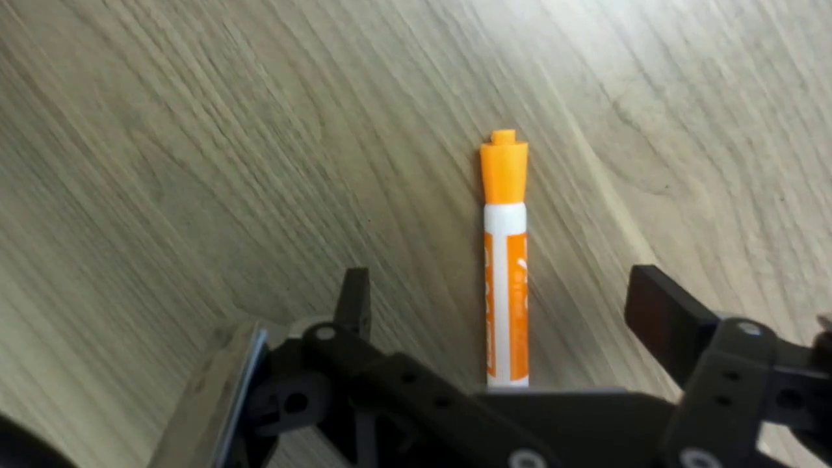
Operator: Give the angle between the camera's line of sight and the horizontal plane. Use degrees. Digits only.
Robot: 75
